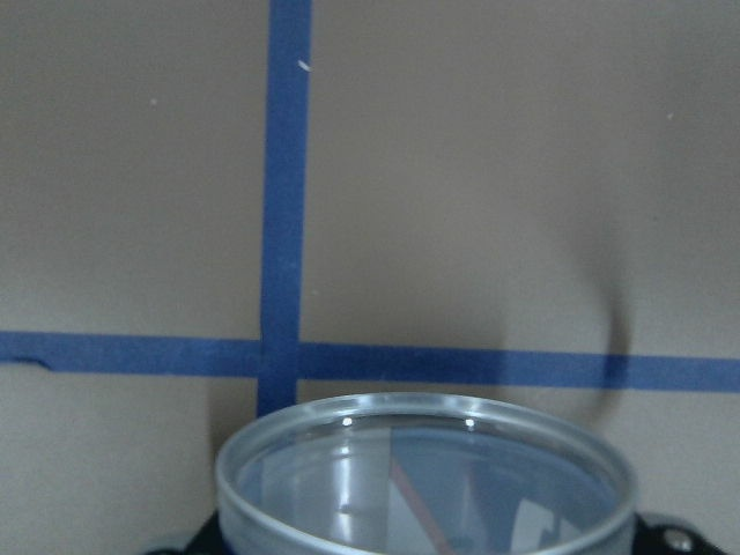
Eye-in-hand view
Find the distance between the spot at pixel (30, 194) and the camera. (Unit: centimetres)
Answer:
12.6 cm
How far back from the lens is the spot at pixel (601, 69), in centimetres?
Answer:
13.6 cm
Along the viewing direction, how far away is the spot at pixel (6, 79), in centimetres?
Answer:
12.2 cm
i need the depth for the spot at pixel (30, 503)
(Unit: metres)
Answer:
0.135 m
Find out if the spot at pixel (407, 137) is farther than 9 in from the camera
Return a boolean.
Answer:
False
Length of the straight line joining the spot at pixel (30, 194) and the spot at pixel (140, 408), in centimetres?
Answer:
5.8 cm
